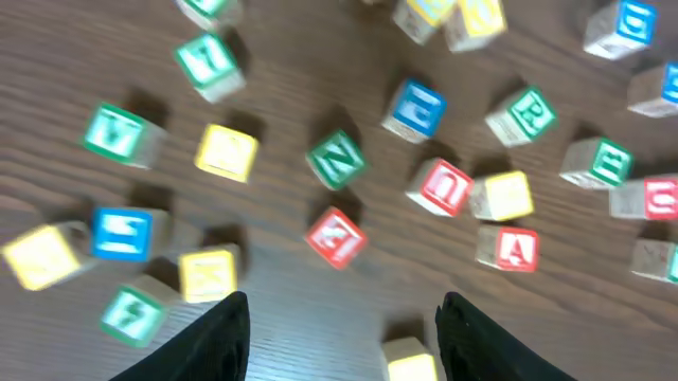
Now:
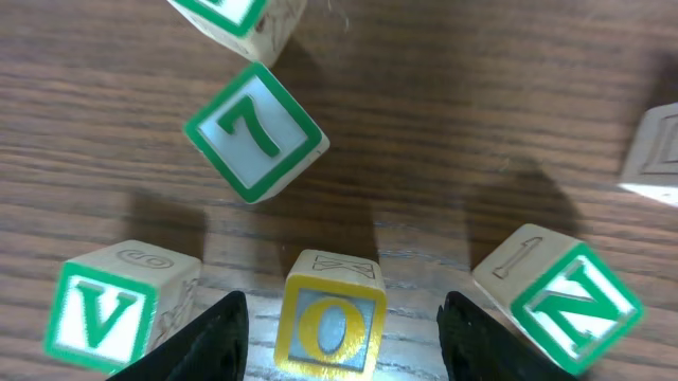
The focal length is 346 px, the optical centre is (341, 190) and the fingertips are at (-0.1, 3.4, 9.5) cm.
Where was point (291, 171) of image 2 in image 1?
[224, 80]
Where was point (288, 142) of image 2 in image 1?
[223, 66]
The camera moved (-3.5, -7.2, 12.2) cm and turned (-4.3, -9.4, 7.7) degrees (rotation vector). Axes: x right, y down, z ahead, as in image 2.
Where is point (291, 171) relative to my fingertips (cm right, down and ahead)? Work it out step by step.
In image 1: (224, 80)
Lens distortion: small
Corrected for the turn = (224, 80) rotated by (4.3, 9.4, -7.7) degrees = (267, 69)
Disparity in y = 69 - 171 = -102 px
Pixels from centre = 69 - 190 = -121 px
Depth = (focal length * move down - pixels from centre * move ahead) / disparity = (346 * (-7.2) - (-121) * 12.2) / (-102) = (-2491.2 - (-1476.2)) / (-102) = -1015 / (-102) = 10.0 cm
Right of the camera = (x - centre x) * depth / focal length = (291 - 341) * 10.0 / 346 = -1.4 cm
Down from the camera = (y - centre y) * depth / focal length = (171 - 190) * 10.0 / 346 = -0.5 cm
Offset = (right, down, depth) - fingertips = (-1.4, -0.5, 10.0) - (-0.1, 3.4, 9.5) = (-1.3, -3.9, 0.5) cm
Between the fingers? no
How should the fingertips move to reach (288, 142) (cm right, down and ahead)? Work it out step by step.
In image 1: (223, 66)
Lens distortion: small
Corrected for the turn = (223, 66) rotated by (4.3, 9.4, -7.7) degrees = (264, 55)
Disparity in y = 55 - 142 = -87 px
Pixels from centre = 55 - 190 = -135 px
Depth = (focal length * move down - pixels from centre * move ahead) / disparity = (346 * (-7.2) - (-135) * 12.2) / (-87) = (-2491.2 - (-1647)) / (-87) = -844.2 / (-87) = 9.7 cm
Right of the camera = (x - centre x) * depth / focal length = (288 - 341) * 9.7 / 346 = -1.5 cm
Down from the camera = (y - centre y) * depth / focal length = (142 - 190) * 9.7 / 346 = -1.3 cm
Offset = (right, down, depth) - fingertips = (-1.5, -1.3, 9.7) - (-0.1, 3.4, 9.5) = (-1.4, -4.7, 0.2) cm
Between the fingers? no
